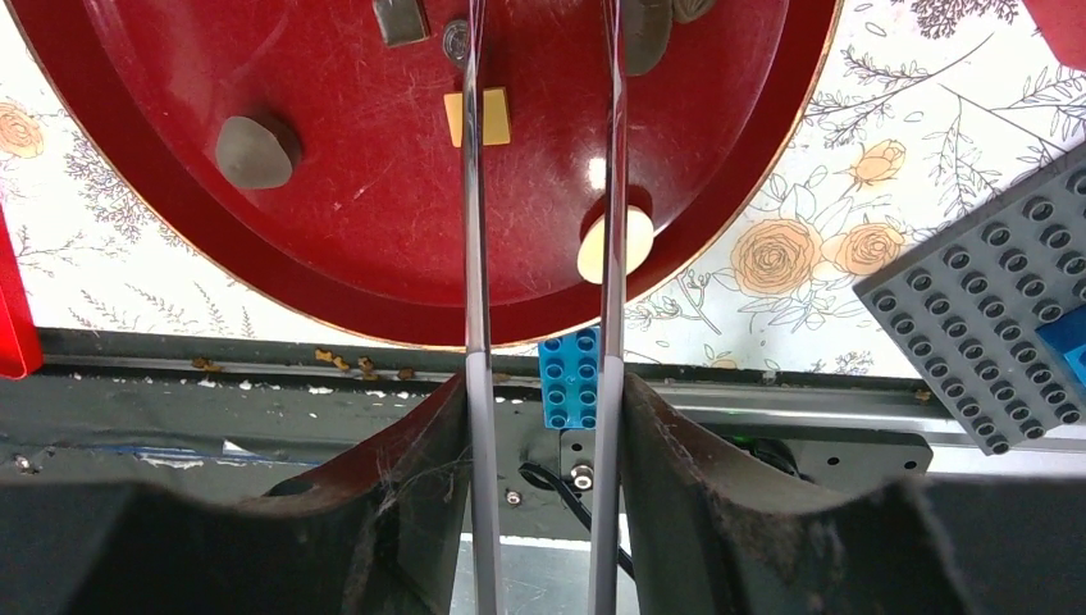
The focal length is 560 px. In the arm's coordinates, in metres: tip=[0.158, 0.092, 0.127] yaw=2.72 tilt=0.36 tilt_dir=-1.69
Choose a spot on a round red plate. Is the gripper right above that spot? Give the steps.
Round red plate: pixel (341, 242)
Going straight down, the gripper lands at: (577, 219)
Offset right in the image ≈ -0.117 m
Offset up in the image ≈ -0.015 m
Image right, in the arm's axes = (cos(yaw), sin(yaw)) = (cos(2.72), sin(2.72)) = (-0.912, 0.409)
Image up, in the arm's axes = (-sin(yaw), cos(yaw)) = (-0.409, -0.912)
Move = offset right × image right + offset up × image up = -0.117 × (-0.912, 0.409) + (-0.015) × (-0.409, -0.912) = (0.113, -0.034) m
Target = tip + move = (0.158, 0.092) + (0.113, -0.034) = (0.271, 0.058) m
Length of the move = √(0.113² + (-0.034)²) = 0.118 m
Lined up (within 0.02 m)? 0.118 ≥ 0.02, so no
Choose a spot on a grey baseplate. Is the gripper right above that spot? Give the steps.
Grey baseplate: pixel (989, 281)
Going straight down, the gripper lands at: (577, 219)
Offset right in the image ≈ 0.179 m
Offset up in the image ≈ -0.018 m
Image right, in the arm's axes = (cos(yaw), sin(yaw)) = (cos(2.72), sin(2.72)) = (-0.912, 0.409)
Image up, in the arm's axes = (-sin(yaw), cos(yaw)) = (-0.409, -0.912)
Move = offset right × image right + offset up × image up = 0.179 × (-0.912, 0.409) + (-0.018) × (-0.409, -0.912) = (-0.156, 0.090) m
Target = tip + move = (0.158, 0.092) + (-0.156, 0.090) = (0.002, 0.182) m
Length of the move = √((-0.156)² + 0.090²) = 0.180 m
Lined up (within 0.02 m)? 0.180 ≥ 0.02, so no
